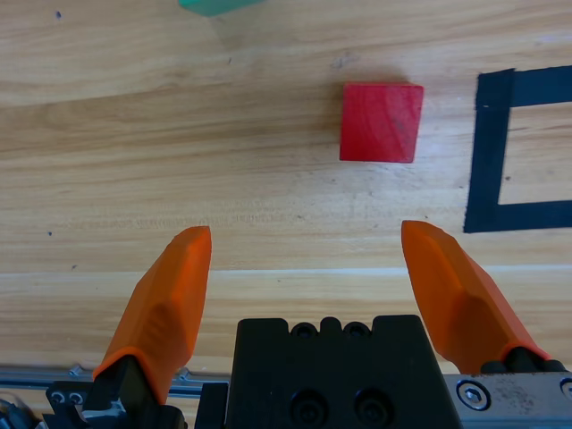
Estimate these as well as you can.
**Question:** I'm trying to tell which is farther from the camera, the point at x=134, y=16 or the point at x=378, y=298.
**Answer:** the point at x=378, y=298

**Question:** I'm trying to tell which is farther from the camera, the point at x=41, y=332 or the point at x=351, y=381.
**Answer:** the point at x=41, y=332

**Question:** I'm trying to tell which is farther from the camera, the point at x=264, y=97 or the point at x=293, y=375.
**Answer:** the point at x=264, y=97

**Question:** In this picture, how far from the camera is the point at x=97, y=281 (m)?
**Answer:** 0.307 m

